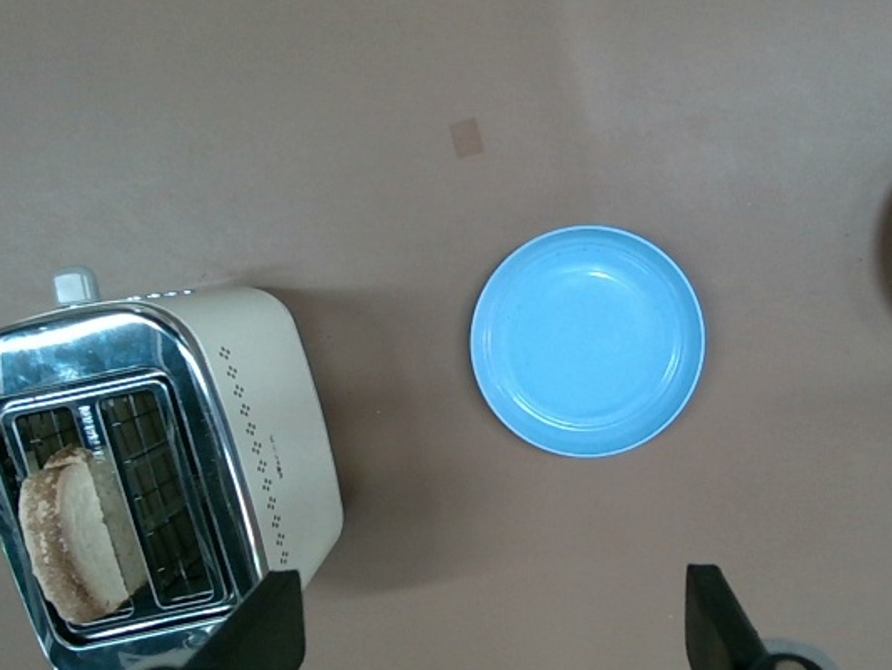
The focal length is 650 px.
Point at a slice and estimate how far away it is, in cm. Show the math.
Position in the image: (87, 562)
Opposite edges: (52, 457), (105, 616)
Span in the image = sqrt((105 - 52)^2 + (616 - 457)^2) = 168 px
True span: about 9.9 cm
Distance from the camera = focal length * true span / span in the image = 650 * 9.9 / 168 = 38.3 cm
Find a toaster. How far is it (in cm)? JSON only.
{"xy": [184, 386], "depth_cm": 38.9}
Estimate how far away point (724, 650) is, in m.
0.12
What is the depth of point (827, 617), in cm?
61.4
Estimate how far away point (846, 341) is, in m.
0.58
